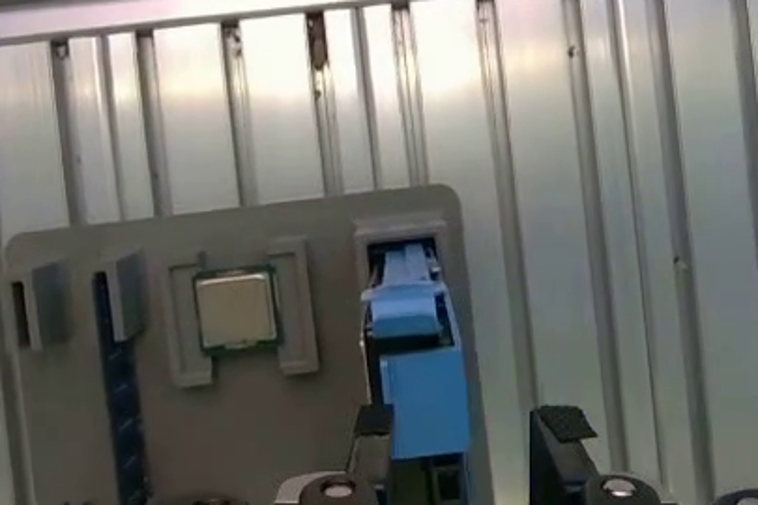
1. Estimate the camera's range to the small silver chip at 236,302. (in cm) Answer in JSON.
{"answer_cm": 32.4}
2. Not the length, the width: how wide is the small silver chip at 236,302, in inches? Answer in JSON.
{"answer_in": 1.3}
